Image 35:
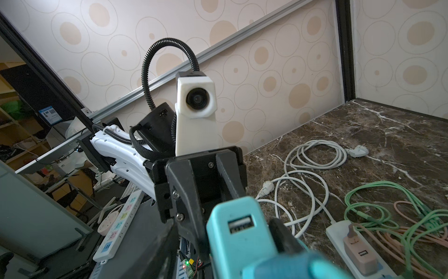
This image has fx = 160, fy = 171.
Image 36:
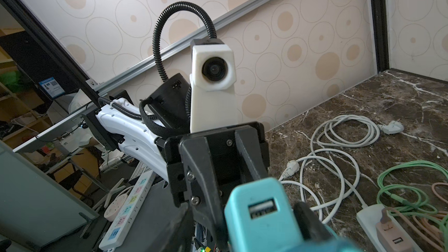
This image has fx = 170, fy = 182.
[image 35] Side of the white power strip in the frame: right.
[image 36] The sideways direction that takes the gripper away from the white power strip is left.
